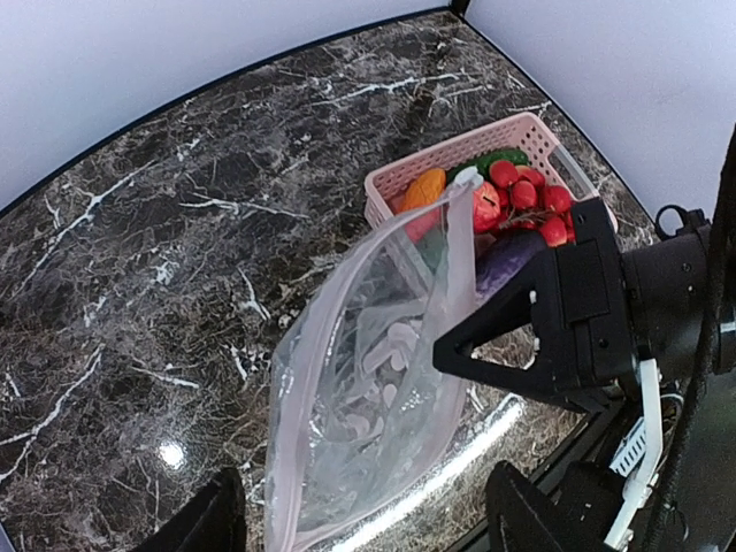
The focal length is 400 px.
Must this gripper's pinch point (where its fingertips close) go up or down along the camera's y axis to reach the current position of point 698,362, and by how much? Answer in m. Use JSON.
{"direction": "up", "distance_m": 0.023}

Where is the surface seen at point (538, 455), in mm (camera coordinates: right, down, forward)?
(224, 222, 422)

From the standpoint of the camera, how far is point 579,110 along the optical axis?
0.655 meters

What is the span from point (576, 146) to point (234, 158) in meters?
0.567

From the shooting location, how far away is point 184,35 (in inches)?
17.74

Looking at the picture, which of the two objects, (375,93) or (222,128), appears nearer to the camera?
(222,128)

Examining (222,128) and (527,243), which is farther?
(222,128)

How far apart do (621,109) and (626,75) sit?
0.069 meters

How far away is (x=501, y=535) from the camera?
65 mm

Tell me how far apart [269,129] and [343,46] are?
0.225m

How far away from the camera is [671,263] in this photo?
0.379 ft

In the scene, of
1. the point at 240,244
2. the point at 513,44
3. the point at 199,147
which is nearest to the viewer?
the point at 240,244

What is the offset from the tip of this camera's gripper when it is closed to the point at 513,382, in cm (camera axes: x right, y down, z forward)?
(6.1, -1.1, 5.7)

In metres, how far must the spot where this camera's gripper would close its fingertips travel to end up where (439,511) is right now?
0.375

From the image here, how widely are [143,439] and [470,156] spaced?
54.5 centimetres

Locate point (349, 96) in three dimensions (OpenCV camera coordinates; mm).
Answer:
(-15, -277, 559)

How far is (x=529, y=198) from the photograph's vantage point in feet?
1.513

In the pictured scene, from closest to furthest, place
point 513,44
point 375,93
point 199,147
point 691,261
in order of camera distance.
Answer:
point 691,261 → point 199,147 → point 375,93 → point 513,44

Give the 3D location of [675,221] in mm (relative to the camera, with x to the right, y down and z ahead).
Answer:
(599, -106, 574)

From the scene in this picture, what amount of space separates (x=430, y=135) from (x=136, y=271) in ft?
1.469

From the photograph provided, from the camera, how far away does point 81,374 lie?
382mm

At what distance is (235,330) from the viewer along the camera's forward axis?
0.428 meters

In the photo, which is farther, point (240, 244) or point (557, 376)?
point (240, 244)

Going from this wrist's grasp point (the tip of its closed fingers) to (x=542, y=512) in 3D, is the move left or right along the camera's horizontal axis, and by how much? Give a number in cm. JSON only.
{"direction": "right", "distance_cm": 3.5}

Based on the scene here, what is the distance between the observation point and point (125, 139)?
488 mm

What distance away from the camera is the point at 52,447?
0.347 meters

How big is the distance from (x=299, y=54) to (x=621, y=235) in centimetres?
61.2
